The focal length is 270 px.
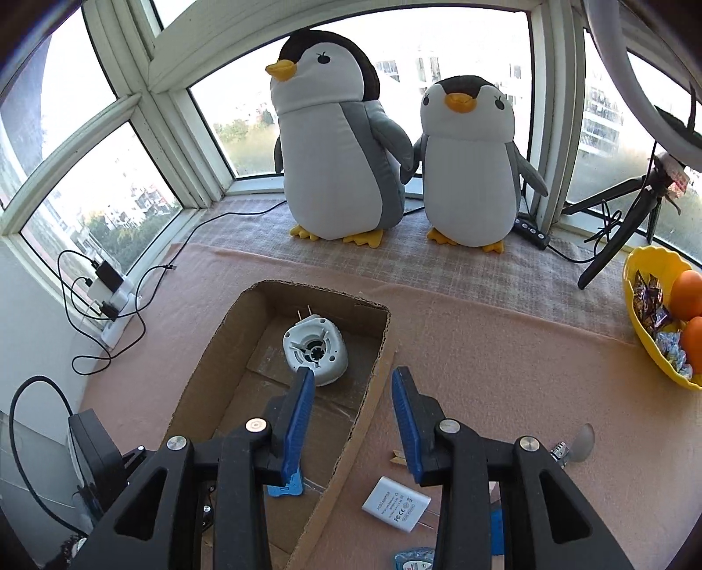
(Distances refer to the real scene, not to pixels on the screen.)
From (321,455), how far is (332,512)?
0.058 meters

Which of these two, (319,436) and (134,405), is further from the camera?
(134,405)

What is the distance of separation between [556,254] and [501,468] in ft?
1.147

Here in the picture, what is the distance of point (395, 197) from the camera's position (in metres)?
0.332

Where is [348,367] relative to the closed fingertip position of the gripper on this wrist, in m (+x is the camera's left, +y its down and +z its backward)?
(0.005, 0.026, -0.137)

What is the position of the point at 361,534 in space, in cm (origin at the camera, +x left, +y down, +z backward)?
(-0.8, 20.2, -17.5)

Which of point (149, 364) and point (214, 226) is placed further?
point (214, 226)

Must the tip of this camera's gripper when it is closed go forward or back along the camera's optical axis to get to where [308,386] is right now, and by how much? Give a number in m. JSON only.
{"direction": "back", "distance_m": 0.025}

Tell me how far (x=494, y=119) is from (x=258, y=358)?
36.0 cm

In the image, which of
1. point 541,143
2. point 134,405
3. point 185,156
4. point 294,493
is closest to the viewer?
point 294,493

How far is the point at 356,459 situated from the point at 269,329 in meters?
0.182

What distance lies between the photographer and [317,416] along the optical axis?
0.245 m

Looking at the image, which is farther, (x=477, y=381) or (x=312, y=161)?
(x=312, y=161)

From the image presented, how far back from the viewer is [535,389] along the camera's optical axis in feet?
0.692

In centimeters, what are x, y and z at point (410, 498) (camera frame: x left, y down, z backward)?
(-4.6, 15.3, -17.1)

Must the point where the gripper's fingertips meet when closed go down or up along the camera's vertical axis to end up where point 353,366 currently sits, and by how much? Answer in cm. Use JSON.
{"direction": "down", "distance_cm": 2.5}

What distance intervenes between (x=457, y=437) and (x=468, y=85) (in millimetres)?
287

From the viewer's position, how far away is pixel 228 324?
269 millimetres

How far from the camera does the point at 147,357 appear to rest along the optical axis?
35.2cm

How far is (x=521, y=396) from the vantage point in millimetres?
212

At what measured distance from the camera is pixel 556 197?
0.846ft

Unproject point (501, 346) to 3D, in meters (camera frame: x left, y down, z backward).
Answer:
(-0.152, 0.042, -0.246)

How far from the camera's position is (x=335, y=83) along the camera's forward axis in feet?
0.726

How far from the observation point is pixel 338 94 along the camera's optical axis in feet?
0.760

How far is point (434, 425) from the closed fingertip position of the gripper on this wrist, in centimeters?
5.7

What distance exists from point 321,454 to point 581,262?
39.3 centimetres

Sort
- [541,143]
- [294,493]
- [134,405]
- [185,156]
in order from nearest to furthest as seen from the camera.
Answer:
1. [294,493]
2. [541,143]
3. [134,405]
4. [185,156]
